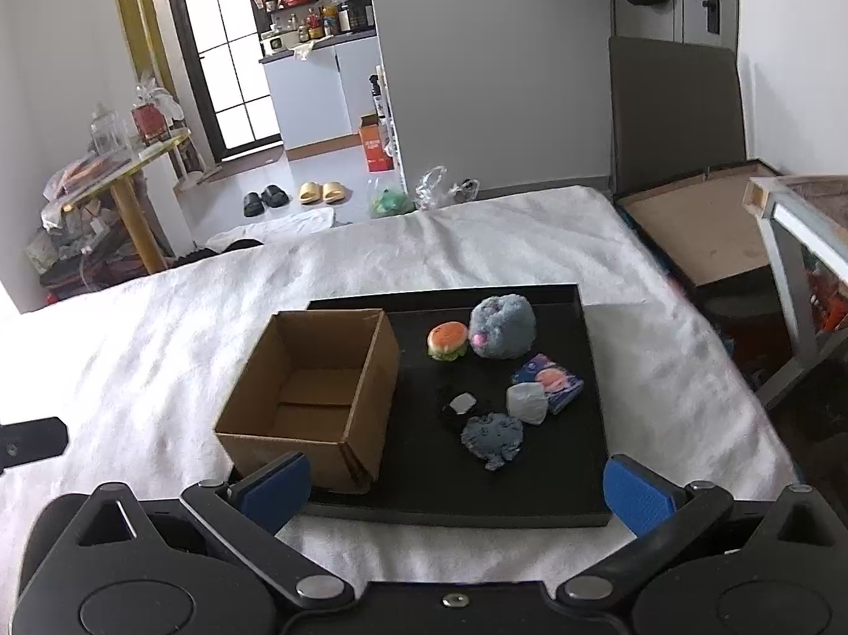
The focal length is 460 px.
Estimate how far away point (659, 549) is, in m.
0.064
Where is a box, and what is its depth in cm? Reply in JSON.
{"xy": [316, 396], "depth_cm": 51.3}
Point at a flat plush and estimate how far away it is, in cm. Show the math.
Position in the image: (493, 436)
Edge pixels: (473, 455), (512, 417)
Size in the image = sqrt((512 - 473)^2 + (455 - 417)^2) = 54 px
Physical size: about 5.6 cm
Depth = focal length * physical size / size in the image = 460 * 5.6 / 54 = 47.7 cm
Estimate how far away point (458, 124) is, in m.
1.536
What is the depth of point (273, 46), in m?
2.070
